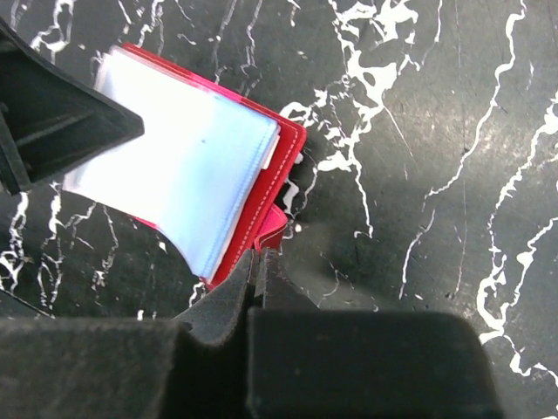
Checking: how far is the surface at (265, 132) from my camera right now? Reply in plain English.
183 mm or so.
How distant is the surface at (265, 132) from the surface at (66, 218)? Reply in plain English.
It comes to 190 mm.
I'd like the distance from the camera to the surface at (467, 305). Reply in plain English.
It's 206 mm away.
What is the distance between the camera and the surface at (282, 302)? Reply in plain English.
I'd estimate 88 mm.
